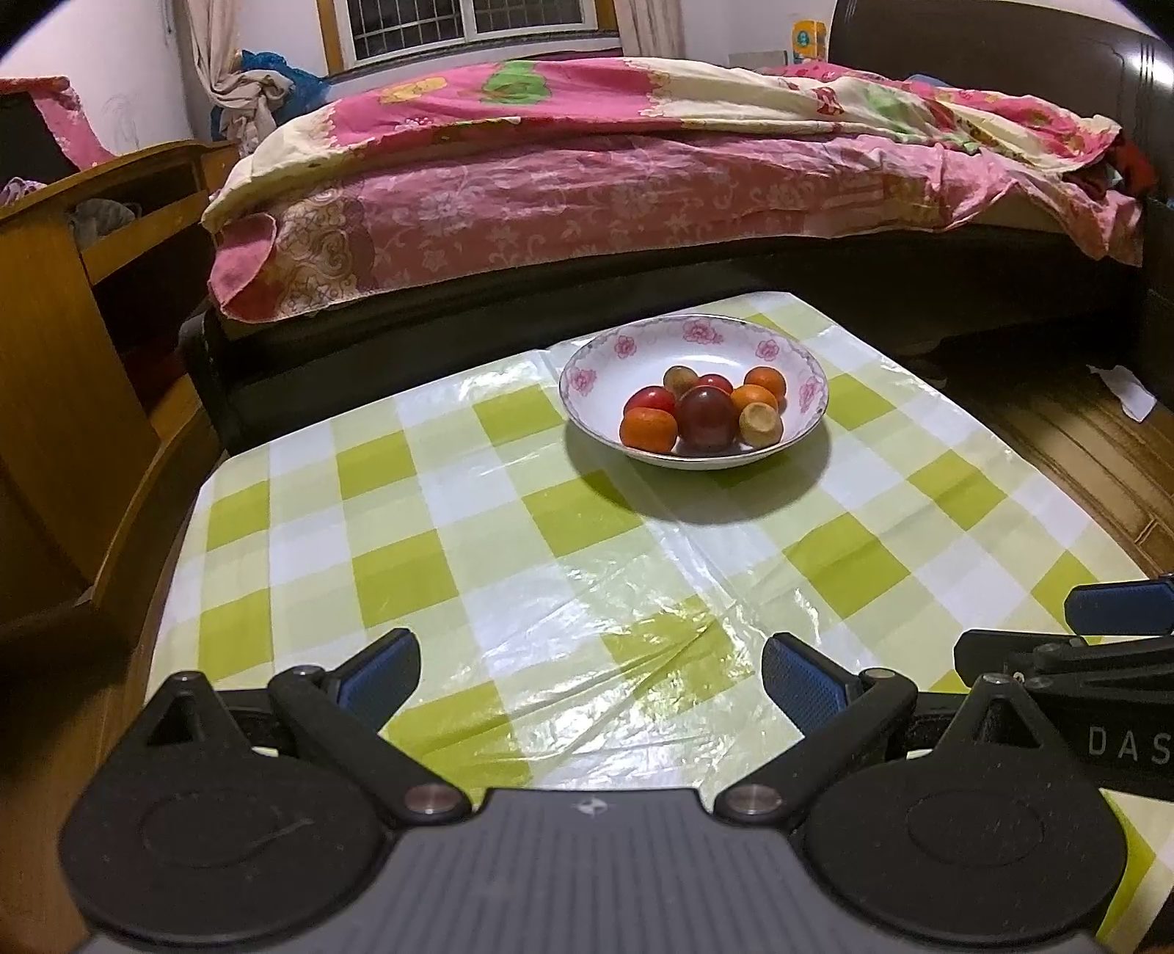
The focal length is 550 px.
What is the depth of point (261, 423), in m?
0.408
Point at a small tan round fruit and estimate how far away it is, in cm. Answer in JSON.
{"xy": [760, 425], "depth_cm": 30.9}
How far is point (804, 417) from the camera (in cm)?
33.1
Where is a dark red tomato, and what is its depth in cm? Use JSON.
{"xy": [658, 398], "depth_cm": 34.4}
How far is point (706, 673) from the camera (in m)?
0.243
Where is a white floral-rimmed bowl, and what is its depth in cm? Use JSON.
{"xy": [625, 359], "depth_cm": 41.3}
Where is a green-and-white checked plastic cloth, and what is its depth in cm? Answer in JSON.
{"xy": [588, 601], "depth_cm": 27.7}
